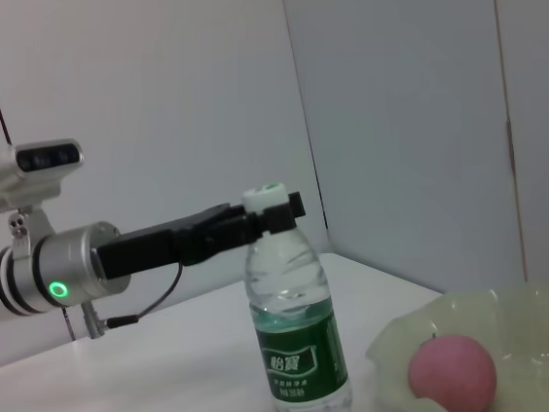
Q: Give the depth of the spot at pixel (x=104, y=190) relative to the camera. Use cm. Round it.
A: 79 cm
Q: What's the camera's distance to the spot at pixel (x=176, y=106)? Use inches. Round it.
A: 32 in
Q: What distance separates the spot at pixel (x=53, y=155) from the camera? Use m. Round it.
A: 0.44 m
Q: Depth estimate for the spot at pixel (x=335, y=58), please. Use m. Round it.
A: 0.77 m
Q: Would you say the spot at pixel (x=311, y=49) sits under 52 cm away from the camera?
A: nope
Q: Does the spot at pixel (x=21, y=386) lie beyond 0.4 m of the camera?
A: yep
